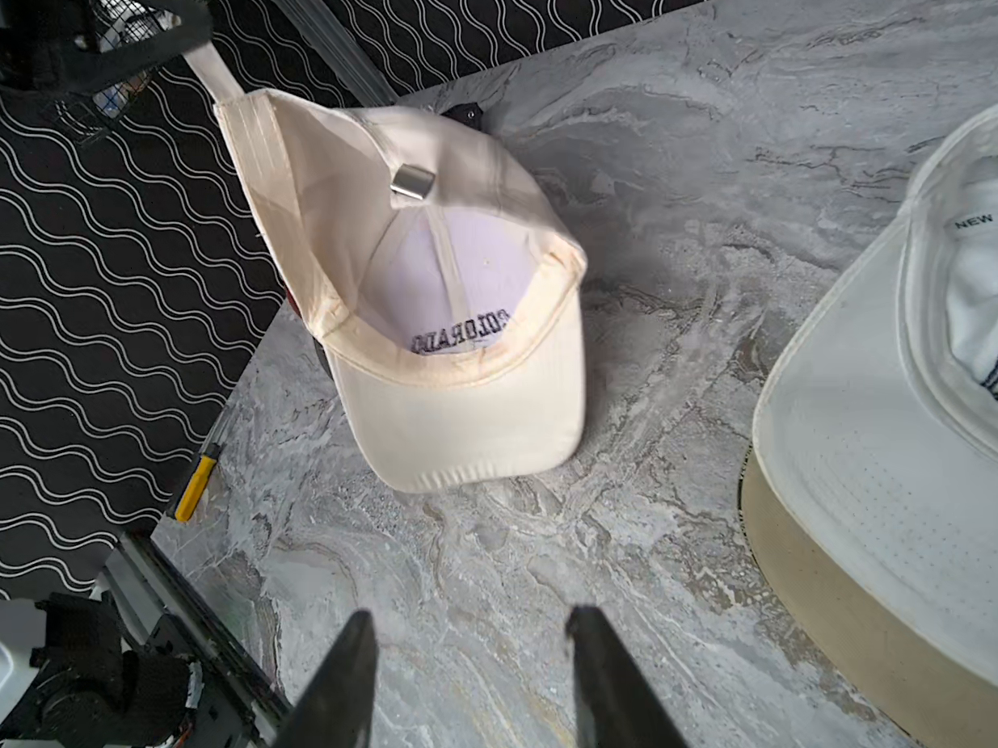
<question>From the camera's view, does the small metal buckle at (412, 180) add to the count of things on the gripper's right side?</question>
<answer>No.</answer>
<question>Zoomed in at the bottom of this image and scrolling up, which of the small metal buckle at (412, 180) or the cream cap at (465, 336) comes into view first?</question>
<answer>The cream cap.</answer>
